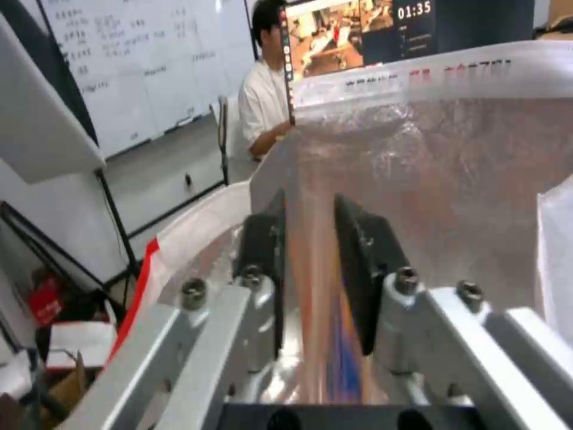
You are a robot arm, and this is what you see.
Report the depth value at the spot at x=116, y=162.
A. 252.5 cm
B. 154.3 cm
A
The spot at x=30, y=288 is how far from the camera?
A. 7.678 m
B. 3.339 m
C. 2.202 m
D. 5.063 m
C
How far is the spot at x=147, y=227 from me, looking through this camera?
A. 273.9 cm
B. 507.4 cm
A
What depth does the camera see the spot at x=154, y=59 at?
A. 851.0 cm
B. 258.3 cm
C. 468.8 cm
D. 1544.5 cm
B
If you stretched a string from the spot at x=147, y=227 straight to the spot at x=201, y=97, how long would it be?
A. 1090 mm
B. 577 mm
A
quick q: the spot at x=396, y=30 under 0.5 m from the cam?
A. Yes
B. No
B
